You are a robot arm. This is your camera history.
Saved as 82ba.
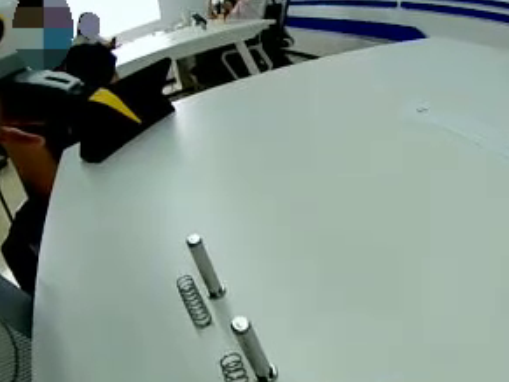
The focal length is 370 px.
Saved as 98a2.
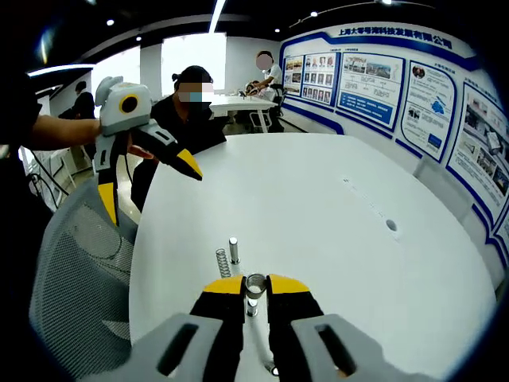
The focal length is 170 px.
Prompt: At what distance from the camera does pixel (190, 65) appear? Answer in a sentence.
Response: It's 296.1 centimeters away.

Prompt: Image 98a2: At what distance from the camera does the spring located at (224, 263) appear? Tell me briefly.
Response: Approximately 25.6 centimeters.

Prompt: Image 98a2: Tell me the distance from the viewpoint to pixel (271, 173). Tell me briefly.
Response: 49.1 centimeters from the camera.

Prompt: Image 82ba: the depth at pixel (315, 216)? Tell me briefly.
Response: Estimated at 35.7 centimeters.

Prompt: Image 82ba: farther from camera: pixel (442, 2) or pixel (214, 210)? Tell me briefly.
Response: Pixel (442, 2), I'd say.

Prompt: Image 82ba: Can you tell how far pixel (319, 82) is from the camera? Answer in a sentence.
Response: It's roughly 74.4 centimeters from the lens.

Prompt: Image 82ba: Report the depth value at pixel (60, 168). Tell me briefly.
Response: 68.1 centimeters.

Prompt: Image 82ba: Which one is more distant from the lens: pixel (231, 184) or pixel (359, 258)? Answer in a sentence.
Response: Pixel (231, 184) is further.

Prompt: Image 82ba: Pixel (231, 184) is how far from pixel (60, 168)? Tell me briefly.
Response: Looks like 44.2 centimeters.

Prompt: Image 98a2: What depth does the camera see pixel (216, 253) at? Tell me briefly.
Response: Around 26.9 centimeters.

